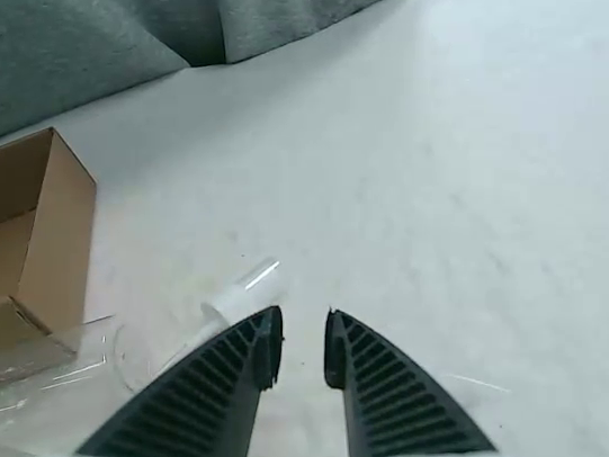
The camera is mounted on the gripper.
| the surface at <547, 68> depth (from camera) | 321 mm |
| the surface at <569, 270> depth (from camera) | 218 mm |
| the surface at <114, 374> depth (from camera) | 247 mm |
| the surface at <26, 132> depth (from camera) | 446 mm |
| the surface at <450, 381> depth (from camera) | 200 mm |
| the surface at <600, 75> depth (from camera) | 302 mm |
